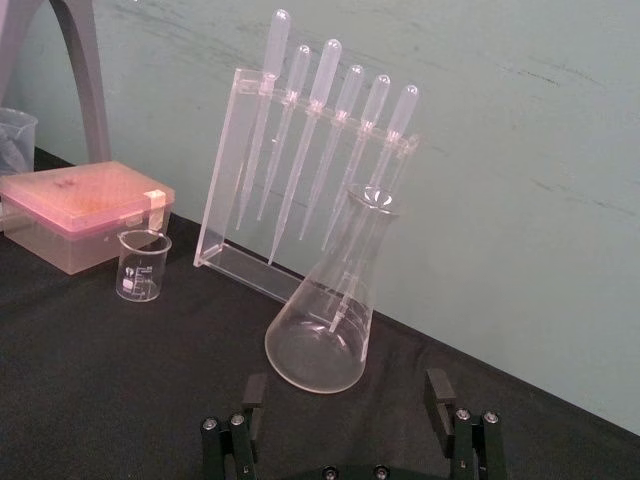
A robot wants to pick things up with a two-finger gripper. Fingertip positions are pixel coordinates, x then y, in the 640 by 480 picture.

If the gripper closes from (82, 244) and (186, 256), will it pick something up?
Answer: No

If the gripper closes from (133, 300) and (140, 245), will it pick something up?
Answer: Yes

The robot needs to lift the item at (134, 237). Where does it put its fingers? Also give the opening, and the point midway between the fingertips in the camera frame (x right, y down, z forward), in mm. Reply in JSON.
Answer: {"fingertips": [[101, 267], [179, 273]], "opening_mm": 60, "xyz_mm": [-152, 20, 327]}

